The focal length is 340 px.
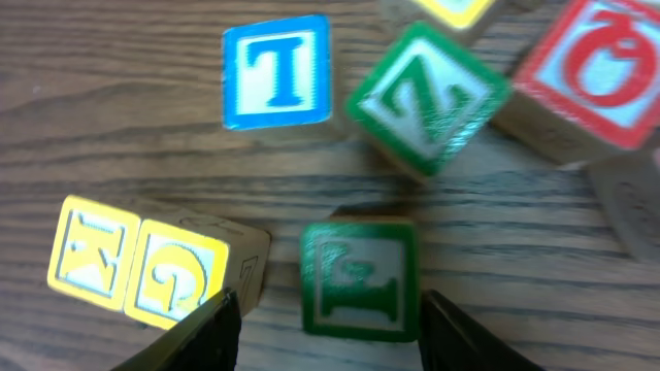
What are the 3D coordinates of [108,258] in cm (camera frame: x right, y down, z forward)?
(-6.6, 2.2, 10.0)

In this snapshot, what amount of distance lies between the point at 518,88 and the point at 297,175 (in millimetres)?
72

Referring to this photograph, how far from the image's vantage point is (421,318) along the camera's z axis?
0.090 meters

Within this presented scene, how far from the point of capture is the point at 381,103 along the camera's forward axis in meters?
0.085

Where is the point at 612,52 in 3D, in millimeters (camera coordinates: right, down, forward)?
(64, -30, 75)

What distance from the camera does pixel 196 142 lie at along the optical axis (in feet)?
0.426

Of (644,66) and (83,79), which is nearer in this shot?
(644,66)

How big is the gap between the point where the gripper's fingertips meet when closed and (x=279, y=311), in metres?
0.032

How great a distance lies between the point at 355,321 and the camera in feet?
0.274

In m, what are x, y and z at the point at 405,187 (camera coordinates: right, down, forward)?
(0.026, 0.001, 0.112)

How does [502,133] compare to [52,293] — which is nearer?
[502,133]

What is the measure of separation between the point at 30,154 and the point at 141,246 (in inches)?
3.84

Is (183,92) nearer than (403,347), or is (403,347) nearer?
(403,347)

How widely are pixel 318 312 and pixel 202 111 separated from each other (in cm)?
8.8

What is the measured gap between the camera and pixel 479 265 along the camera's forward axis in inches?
4.18

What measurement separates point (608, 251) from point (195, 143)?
143 mm

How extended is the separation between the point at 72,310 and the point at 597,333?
0.192 m

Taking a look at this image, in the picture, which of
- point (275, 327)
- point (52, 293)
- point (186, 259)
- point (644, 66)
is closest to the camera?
point (644, 66)

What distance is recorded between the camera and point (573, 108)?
0.249 ft

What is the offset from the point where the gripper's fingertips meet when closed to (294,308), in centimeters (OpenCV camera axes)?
(-1.1, 0.9, 2.4)

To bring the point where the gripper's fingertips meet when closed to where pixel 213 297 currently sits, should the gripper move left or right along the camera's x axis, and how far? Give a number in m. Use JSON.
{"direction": "left", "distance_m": 0.028}

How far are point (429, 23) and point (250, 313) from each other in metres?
0.111

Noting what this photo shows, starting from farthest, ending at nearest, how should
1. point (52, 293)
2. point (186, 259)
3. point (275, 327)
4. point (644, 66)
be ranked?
point (52, 293) → point (275, 327) → point (186, 259) → point (644, 66)

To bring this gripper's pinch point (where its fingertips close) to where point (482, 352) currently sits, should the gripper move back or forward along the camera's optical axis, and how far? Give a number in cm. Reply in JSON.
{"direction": "back", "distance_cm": 3.5}

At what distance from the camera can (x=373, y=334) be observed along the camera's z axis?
3.25 inches

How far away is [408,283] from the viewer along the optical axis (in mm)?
82

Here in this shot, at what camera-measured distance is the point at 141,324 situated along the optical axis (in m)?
0.132
